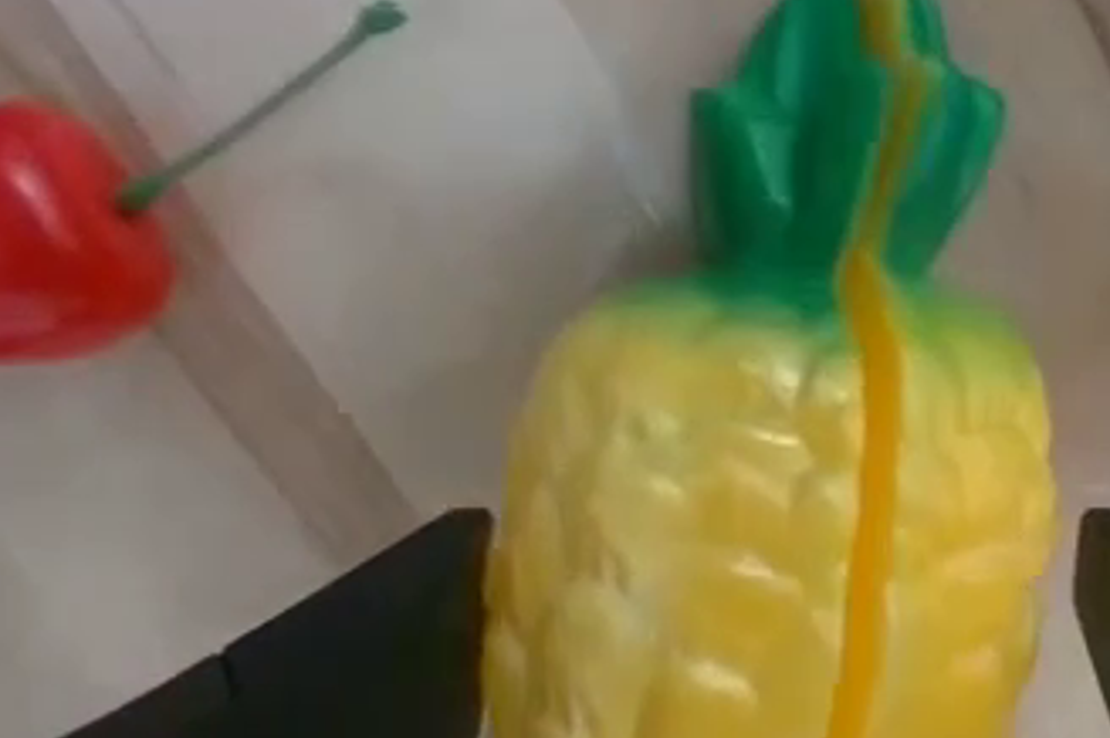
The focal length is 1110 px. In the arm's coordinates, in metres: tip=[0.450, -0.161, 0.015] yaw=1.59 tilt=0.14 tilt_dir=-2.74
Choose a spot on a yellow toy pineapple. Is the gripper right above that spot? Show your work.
Yellow toy pineapple: pixel (773, 543)
Spot straight below the gripper: (824, 560)
Error right in the picture ≈ -0.006 m
Error up in the picture ≈ 0.012 m
Picture right, in the arm's axes = (cos(yaw), sin(yaw)) = (cos(1.59), sin(1.59)) = (-0.019, 1.000)
Picture up, in the arm's axes = (-sin(yaw), cos(yaw)) = (-1.000, -0.019)
Move = error right · picture right + error up · picture up = -0.006 · (-0.019, 1.000) + 0.012 · (-1.000, -0.019) = (-0.012, -0.006) m
Goal = tip + move = (0.450, -0.161) + (-0.012, -0.006) = (0.438, -0.167) m
Distance to move = √((-0.012)² + (-0.006)²) = 0.013 m
Lined up (within 0.02 m)? 0.013 < 0.02, so yes
